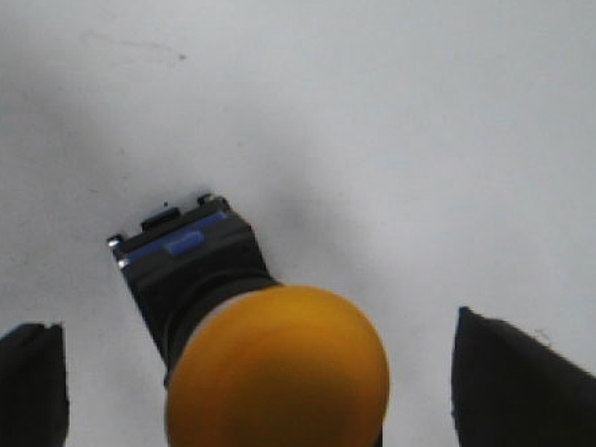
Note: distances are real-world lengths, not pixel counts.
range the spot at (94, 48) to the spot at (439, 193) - 10.7 centimeters.
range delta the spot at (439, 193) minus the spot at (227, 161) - 2.8 centimeters.
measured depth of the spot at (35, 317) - 16.2 centimeters.
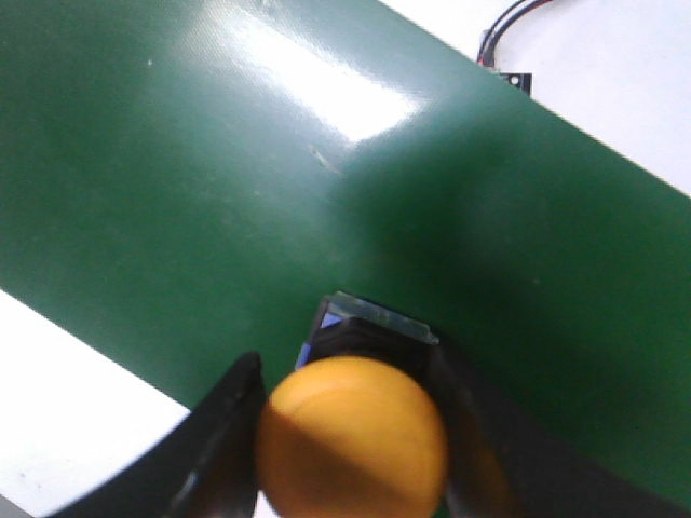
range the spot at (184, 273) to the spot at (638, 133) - 19.3 centimeters.
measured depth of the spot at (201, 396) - 18.8 centimeters.
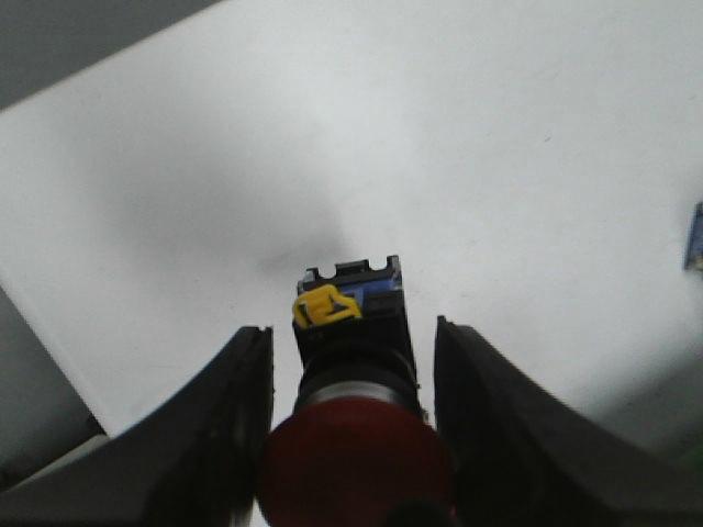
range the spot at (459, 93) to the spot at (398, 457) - 16.4 centimeters.
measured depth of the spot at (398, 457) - 9.5 centimeters.
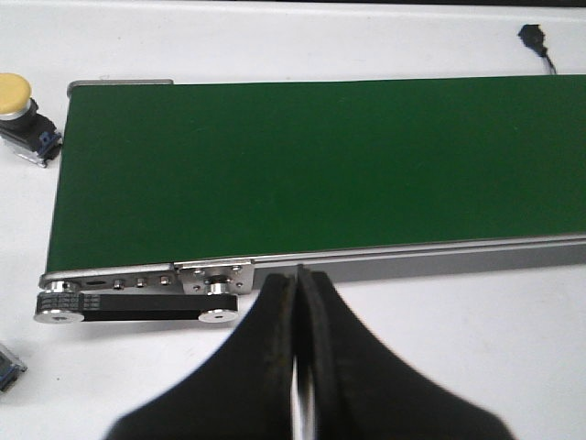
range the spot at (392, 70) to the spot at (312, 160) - 20.2 centimeters.
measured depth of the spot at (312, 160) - 33.7 centimeters.
